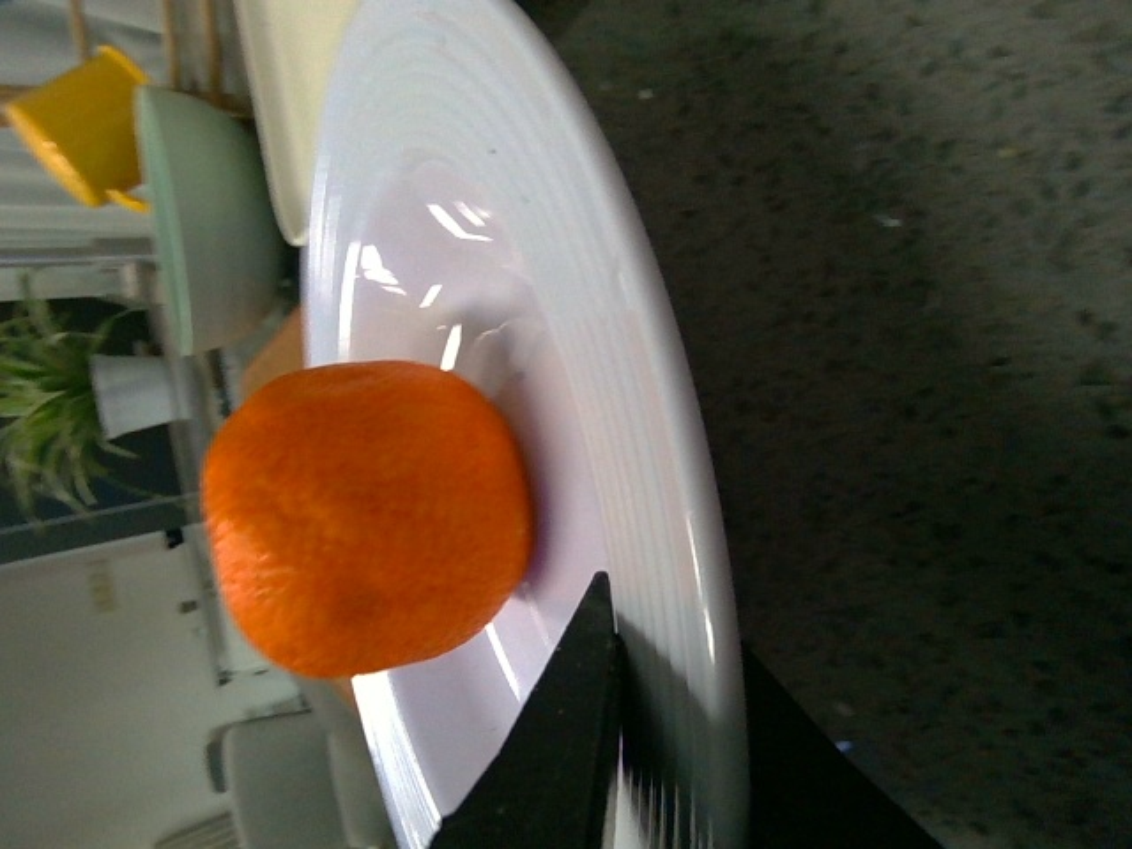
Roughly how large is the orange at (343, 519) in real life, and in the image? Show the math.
Real span ~ 6.3 cm
Opposite edges: (213, 548), (525, 479)
Span in pixels = sqrt((525 - 213)**2 + (548 - 479)**2) = 320 px
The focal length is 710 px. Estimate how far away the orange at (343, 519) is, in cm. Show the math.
Depth = focal length * real span / span in pixels = 710 * 6.3 / 320 = 14.0 cm
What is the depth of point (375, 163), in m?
0.16
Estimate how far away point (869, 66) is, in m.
0.10
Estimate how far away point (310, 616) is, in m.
0.13
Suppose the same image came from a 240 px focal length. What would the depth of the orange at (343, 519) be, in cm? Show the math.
Depth = focal length * real span / span in pixels = 240 * 6.3 / 320 = 4.7 cm
